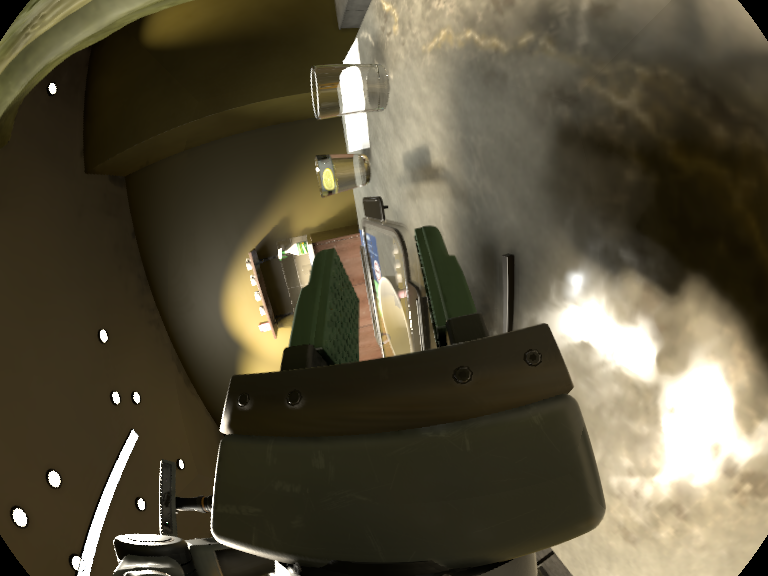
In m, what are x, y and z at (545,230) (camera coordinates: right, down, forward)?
(0.093, -0.033, 0.138)

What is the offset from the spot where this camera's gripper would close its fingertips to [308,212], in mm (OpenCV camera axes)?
(-657, -648, 2144)

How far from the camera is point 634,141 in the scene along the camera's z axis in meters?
0.068

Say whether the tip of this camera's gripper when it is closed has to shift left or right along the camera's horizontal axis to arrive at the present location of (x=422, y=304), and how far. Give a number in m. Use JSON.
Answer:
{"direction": "right", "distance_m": 0.028}

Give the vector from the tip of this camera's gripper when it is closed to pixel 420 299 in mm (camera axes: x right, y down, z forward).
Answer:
(26, 18, 66)

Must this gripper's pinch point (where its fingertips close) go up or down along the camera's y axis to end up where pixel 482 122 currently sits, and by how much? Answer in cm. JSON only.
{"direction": "up", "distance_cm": 10.6}

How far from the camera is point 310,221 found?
230.4cm

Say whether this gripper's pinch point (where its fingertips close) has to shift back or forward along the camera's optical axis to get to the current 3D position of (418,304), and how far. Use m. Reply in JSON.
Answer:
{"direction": "forward", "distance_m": 0.068}

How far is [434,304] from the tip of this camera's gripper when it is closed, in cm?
5.1

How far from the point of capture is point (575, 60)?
0.075 meters

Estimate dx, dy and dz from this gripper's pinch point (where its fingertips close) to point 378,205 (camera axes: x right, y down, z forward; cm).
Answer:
(-0.5, -6.5, 11.1)

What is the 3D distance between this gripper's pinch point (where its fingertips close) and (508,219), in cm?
9.8

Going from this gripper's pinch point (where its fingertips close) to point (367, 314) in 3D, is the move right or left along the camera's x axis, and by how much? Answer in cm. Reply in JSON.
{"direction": "left", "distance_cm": 12.5}

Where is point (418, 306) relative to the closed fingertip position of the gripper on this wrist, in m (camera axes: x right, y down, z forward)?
(0.025, 0.023, 0.069)

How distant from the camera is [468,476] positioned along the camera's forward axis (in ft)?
0.143

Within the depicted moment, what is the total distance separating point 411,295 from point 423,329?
0.091 feet

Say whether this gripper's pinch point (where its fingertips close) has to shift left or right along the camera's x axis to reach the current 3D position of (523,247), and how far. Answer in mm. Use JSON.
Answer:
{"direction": "right", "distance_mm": 90}

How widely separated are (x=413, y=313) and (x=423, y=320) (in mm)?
15

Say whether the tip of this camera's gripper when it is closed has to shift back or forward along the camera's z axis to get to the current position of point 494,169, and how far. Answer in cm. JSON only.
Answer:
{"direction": "forward", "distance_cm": 3.4}

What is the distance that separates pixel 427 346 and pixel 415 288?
56 mm
